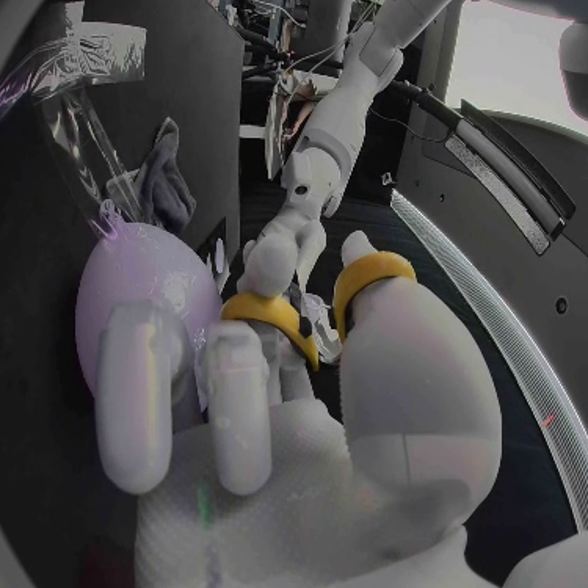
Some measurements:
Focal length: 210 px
Distance between pixel (232,188) and the cloth at (165,184) please
A) 109.1 cm
B) 171.1 cm
C) 69.5 cm
D) 44.3 cm
D) 44.3 cm
How much larger is the depth of pixel (485,149) than that of the cloth at (165,184)?
A) 32.8 cm
B) 8.6 cm
C) 21.0 cm
D) 13.4 cm
B) 8.6 cm
Determine whether pixel (496,372) is positioned at a distance of less than 70 cm from the camera.
A) Yes
B) No
B) No
Estimate the distance between the camera and pixel (450,289).
A) 68.5 cm
B) 322.3 cm
C) 148.6 cm
C) 148.6 cm
What depth does the camera see pixel (381,229) at?
A) 214.9 cm
B) 115.6 cm
C) 399.7 cm
A) 214.9 cm
Need depth of pixel (232,174) from the camera.
A) 65.3 cm
B) 18.6 cm
C) 43.0 cm
D) 28.3 cm
A) 65.3 cm
Now find how far pixel (496,372) is from pixel (450,289).
A) 38.7 cm
B) 10.6 cm
C) 20.2 cm
D) 74.2 cm
D) 74.2 cm
